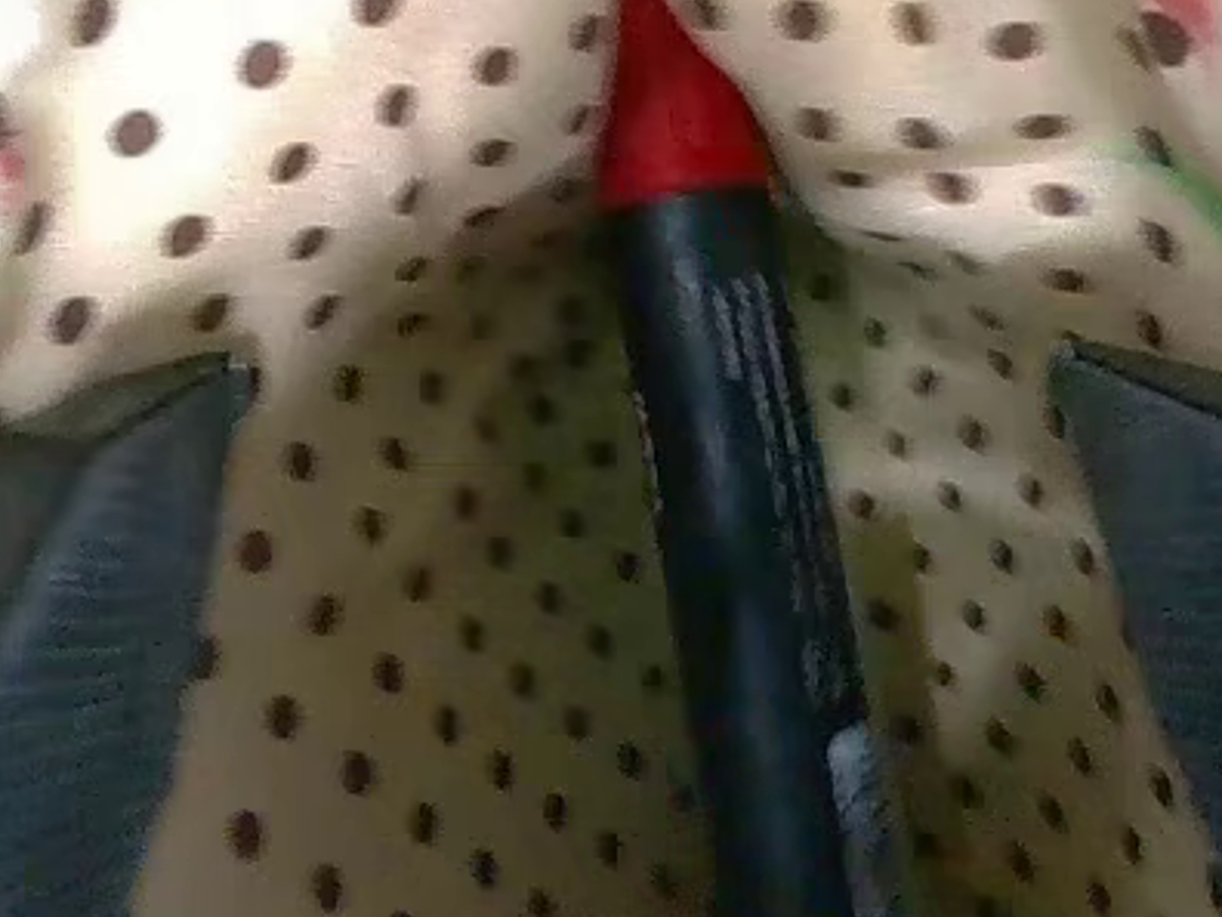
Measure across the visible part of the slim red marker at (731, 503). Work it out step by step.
Physical size ~ 1.7 cm
Opposite edges: (658, 516), (825, 487)
Apparent size = sqrt((825 - 658)**2 + (516 - 487)**2) = 169 px
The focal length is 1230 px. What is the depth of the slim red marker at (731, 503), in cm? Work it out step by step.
Depth = focal length * physical size / apparent size = 1230 * 1.7 / 169 = 12.4 cm
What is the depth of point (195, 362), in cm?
9.3
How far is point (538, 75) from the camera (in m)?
0.111
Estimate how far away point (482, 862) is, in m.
0.123
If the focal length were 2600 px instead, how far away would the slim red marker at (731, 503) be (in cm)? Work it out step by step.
Depth = focal length * physical size / apparent size = 2600 * 1.7 / 169 = 26.2 cm
